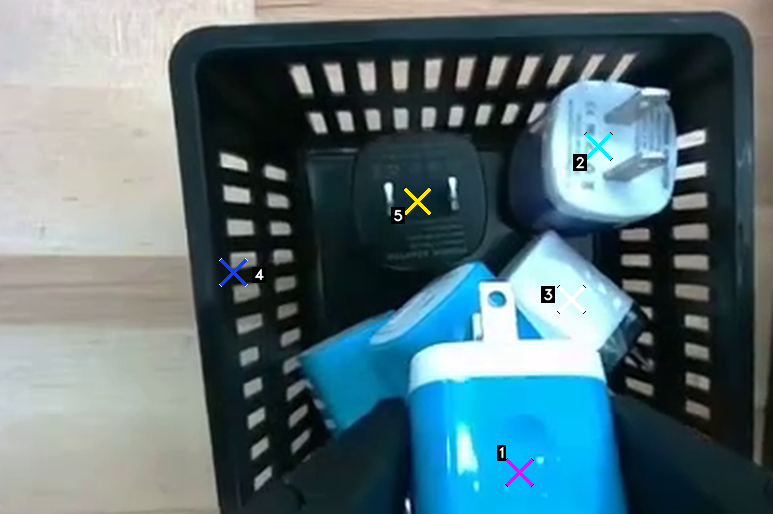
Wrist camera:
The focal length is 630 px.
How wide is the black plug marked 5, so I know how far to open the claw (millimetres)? 33 mm
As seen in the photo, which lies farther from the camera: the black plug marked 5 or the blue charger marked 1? The black plug is deeper.
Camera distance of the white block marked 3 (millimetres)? Maybe 151 mm.
